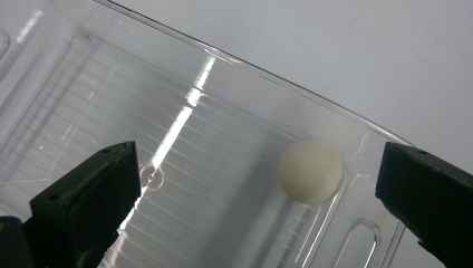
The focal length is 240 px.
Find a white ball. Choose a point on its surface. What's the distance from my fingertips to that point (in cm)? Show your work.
Where the fingertips would meet: pixel (257, 150), depth ~ 11.4 cm
White ball: pixel (310, 163), depth ~ 17.8 cm
Forward = object depth - fingertip depth = 17.8 - 11.4 = 6.4 cm
Right of the fingertips ~ 4.5 cm
Down from the fingertips ~ 1.4 cm
Distance = sqrt(forward**2 + right**2 + down**2) = sqrt(6.4**2 + 4.5**2 + 1.4**2) = 7.9 cm
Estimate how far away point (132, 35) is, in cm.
20.9
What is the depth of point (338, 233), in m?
0.17
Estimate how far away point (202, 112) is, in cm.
19.3
